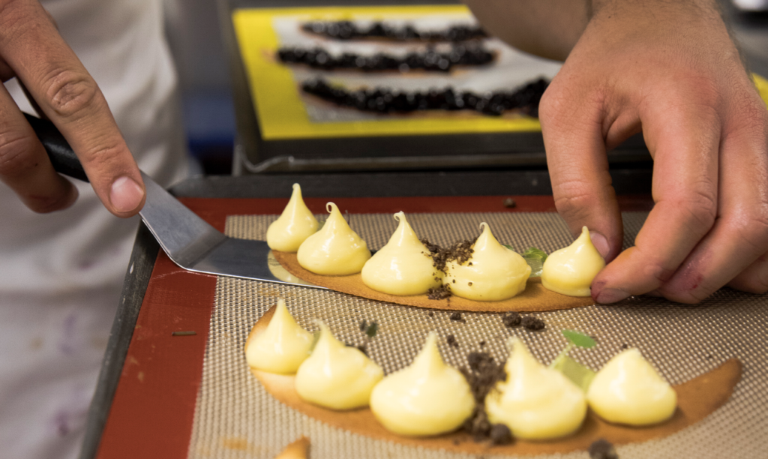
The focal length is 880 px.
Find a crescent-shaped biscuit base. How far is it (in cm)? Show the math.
Position in the image: (451, 303)
Endpoints: (277, 259), (592, 303)
Span in pixels = sqrt((592 - 277)^2 + (303 - 259)^2) = 318 px
Actual span: about 13.6 cm
Depth = focal length * actual span / span in pixels = 880 * 13.6 / 318 = 37.6 cm
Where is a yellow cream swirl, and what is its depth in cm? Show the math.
Position in the image: (423, 396)
Endpoints: (373, 413), (466, 382)
Span in pixels = sqrt((466 - 373)^2 + (413 - 382)^2) = 98 px
Actual span: about 3.5 cm
Depth = focal length * actual span / span in pixels = 880 * 3.5 / 98 = 31.4 cm
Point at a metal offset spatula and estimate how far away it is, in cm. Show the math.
Position in the image: (174, 224)
Endpoints: (25, 113), (315, 286)
Span in pixels = sqrt((315 - 25)^2 + (286 - 113)^2) = 338 px
Actual span: about 15.1 cm
Depth = focal length * actual span / span in pixels = 880 * 15.1 / 338 = 39.3 cm
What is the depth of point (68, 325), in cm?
48.1
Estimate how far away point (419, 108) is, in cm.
59.1
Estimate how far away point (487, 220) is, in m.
0.435
